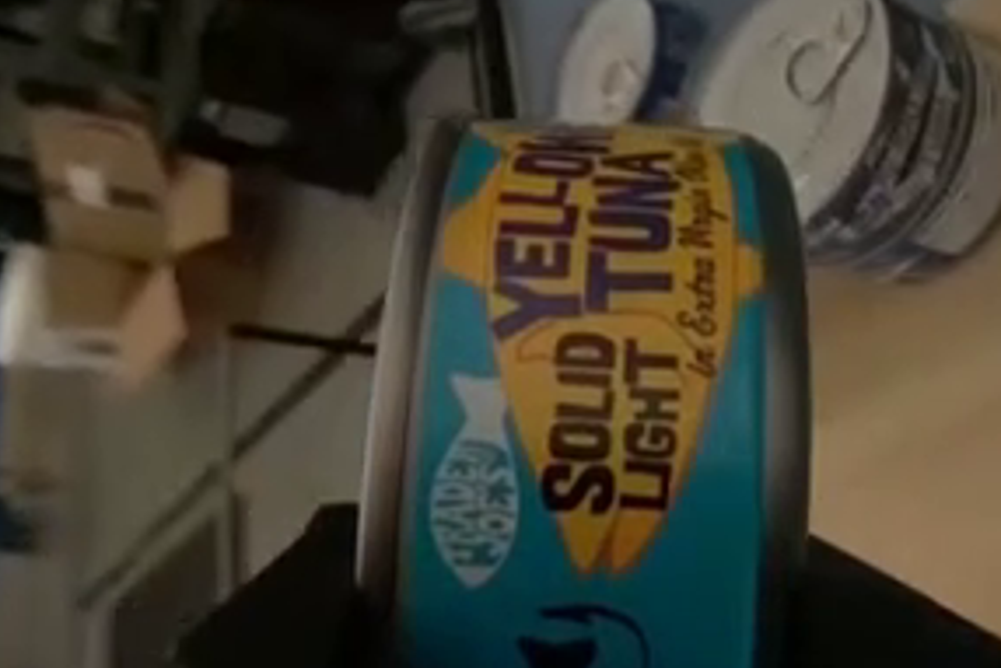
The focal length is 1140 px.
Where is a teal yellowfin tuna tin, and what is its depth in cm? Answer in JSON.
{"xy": [575, 515], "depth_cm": 8.6}
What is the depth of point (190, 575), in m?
3.554
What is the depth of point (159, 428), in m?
4.039
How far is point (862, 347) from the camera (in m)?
0.373
